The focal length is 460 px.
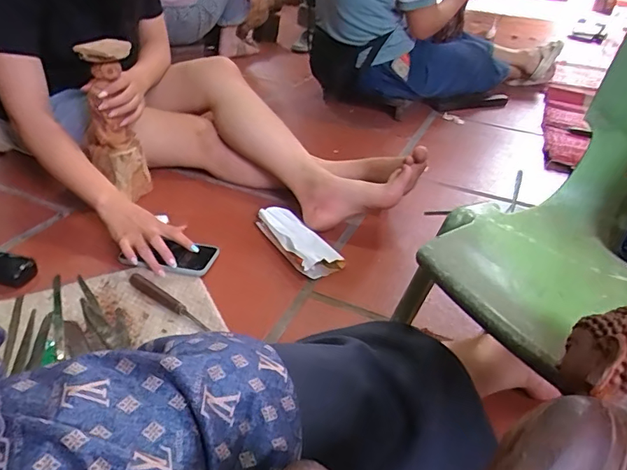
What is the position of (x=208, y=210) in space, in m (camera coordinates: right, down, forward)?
(-0.223, -0.053, 0.989)

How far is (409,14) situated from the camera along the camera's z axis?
1.230 meters

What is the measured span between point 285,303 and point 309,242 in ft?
0.449

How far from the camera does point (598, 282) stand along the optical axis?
42.3 centimetres

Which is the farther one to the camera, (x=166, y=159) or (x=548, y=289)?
(x=166, y=159)

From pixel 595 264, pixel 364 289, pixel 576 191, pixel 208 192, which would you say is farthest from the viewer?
pixel 208 192

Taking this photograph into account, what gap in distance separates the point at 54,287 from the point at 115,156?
0.277 m

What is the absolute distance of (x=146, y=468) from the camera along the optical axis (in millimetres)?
297

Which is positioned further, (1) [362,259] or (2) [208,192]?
(2) [208,192]

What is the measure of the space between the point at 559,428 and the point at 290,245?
0.627 metres

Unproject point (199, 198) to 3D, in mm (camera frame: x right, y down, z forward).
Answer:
(-248, -79, 1013)

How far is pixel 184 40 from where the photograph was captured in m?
1.656

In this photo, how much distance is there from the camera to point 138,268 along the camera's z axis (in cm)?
76.7

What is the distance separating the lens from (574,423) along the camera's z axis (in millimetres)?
229

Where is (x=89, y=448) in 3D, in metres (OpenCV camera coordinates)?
(-0.137, 0.130, 0.282)

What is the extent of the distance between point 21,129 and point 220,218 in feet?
1.247

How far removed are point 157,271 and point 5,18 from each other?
52.2 cm

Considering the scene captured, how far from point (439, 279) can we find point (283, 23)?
2.285 meters

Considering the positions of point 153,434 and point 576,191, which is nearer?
point 153,434

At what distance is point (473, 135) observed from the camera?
134.8 centimetres

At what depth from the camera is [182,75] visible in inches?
41.76

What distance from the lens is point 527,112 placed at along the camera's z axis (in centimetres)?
153.5

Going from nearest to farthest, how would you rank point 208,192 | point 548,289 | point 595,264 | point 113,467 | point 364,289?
point 113,467 → point 548,289 → point 595,264 → point 364,289 → point 208,192
